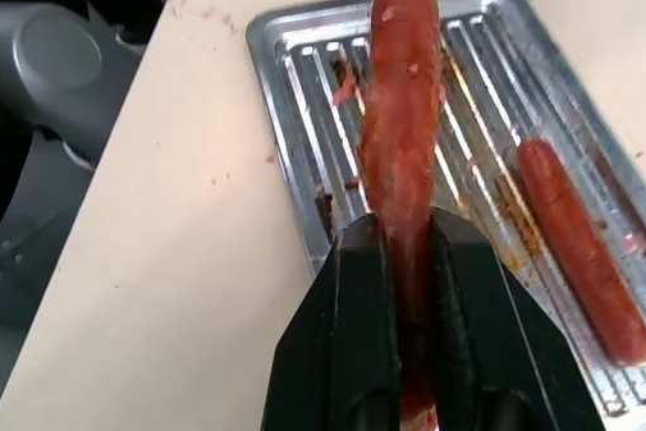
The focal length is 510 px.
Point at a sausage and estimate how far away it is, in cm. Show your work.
Location: (592, 275)
Endpoints: (523, 143), (637, 363)
Span in pixels = √((637 - 523)² + (363 - 143)²) = 248 px
True span ≈ 9.1 cm
Distance = focal length · true span / span in pixels = 510 · 9.1 / 248 = 18.7 cm
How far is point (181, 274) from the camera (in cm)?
18.6
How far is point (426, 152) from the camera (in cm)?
9.1
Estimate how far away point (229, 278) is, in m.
0.186
